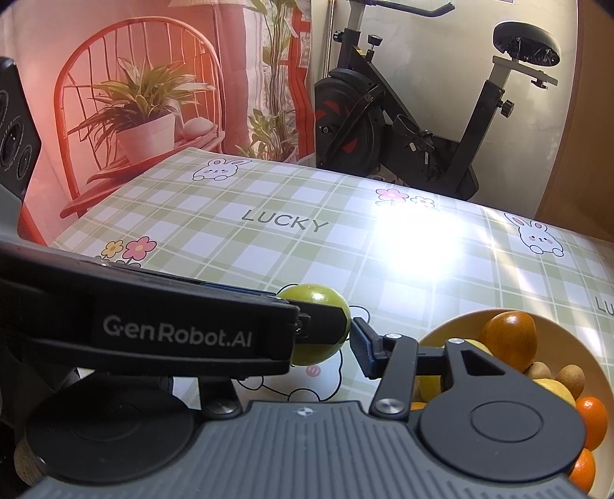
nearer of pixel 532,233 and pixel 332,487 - pixel 332,487
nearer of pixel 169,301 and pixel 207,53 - pixel 169,301
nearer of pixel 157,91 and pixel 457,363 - pixel 457,363
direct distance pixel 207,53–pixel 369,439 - 0.71 m
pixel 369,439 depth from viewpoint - 0.05 m
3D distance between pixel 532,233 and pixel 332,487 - 0.36 m
